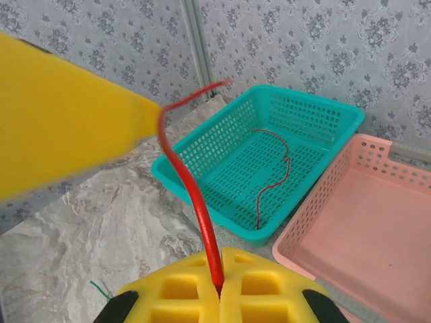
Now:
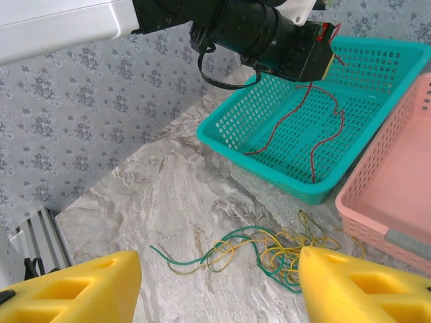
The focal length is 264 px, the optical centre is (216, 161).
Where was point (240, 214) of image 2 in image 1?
[187, 252]
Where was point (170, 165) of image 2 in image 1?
[124, 196]
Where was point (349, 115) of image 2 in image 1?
[297, 162]
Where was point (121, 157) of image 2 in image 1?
[75, 181]
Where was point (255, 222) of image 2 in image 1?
hidden
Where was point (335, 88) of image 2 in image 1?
[287, 135]
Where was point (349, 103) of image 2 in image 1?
[298, 150]
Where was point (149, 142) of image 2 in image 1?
[106, 169]
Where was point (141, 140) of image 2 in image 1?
[98, 166]
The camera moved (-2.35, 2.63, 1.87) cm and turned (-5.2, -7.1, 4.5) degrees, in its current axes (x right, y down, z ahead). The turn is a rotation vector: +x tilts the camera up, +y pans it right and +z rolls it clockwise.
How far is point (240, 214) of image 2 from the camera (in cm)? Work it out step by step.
Match in image 1: (187, 252)
Lens distortion: small
Corrected for the turn = (187, 252) rotated by (5.2, 7.1, -4.5) degrees = (226, 226)
Disparity in x = 226 - 240 = -14 px
Pixels from centre = 226 - 216 = 10 px
Depth = (focal length * move right - pixels from centre * move ahead) / disparity = (264 * (-2.35) - 10 * 1.87) / (-14) = (-620.4 - 18.7) / (-14) = -639.1 / (-14) = 45.6 cm
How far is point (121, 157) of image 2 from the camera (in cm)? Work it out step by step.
Match in image 1: (75, 181)
Lens distortion: small
Corrected for the turn = (75, 181) rotated by (5.2, 7.1, -4.5) degrees = (116, 166)
Disparity in y = 166 - 157 = 9 px, too small to triangulate
Estimated depth ~ 74.2 cm
